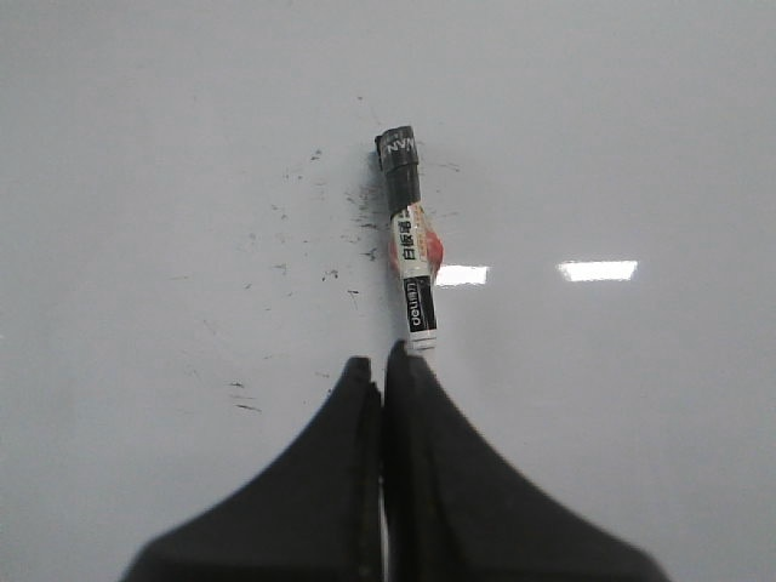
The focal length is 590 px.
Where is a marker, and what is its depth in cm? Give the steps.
Location: (414, 239)
Edge pixels: (393, 128), (435, 341)
Span in pixels = √((435 - 393)² + (341 - 128)²) = 217 px
Actual span ≈ 11.4 cm
Depth = focal length × actual span / span in pixels = 590 × 11.4 / 217 = 31.0 cm
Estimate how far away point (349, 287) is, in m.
0.332
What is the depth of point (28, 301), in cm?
33.6
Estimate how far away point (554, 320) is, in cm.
32.8
